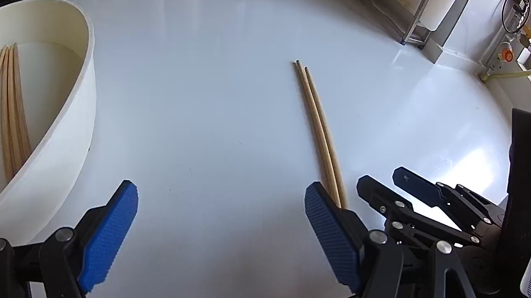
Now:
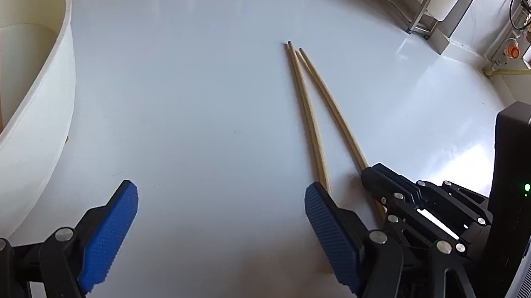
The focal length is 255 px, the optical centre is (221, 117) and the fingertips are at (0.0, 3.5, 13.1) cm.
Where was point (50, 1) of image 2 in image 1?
[67, 22]
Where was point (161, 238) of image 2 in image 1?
[169, 237]
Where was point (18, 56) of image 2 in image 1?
[39, 72]
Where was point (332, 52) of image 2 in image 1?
[331, 67]
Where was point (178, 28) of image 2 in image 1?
[186, 47]
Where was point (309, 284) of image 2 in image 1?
[308, 276]
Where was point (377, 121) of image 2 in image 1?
[376, 130]
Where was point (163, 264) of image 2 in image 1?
[170, 260]
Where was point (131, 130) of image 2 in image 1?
[146, 141]
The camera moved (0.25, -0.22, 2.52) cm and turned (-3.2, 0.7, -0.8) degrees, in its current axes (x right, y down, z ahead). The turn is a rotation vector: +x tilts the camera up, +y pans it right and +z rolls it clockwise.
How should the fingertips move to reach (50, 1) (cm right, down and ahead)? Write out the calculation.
Same point in image 1: (67, 22)
Lens distortion: too large to triangulate
Depth by eye ≈ 18.4 cm
Right of the camera ≈ -16.4 cm
Down from the camera ≈ -11.1 cm
Offset = (right, down, depth) - fingertips = (-16.4, -11.1, 18.4) - (0.0, 3.5, 13.1) = (-16.4, -14.6, 5.3) cm
Would the fingertips close on that exact spot? no
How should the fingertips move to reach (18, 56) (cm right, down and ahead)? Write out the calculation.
Same point in image 1: (39, 72)
Lens distortion: too large to triangulate
Depth by eye ≈ 18.6 cm
Right of the camera ≈ -20.0 cm
Down from the camera ≈ -5.9 cm
Offset = (right, down, depth) - fingertips = (-20.0, -5.9, 18.6) - (0.0, 3.5, 13.1) = (-20.0, -9.4, 5.5) cm
Would the fingertips close on that exact spot? no
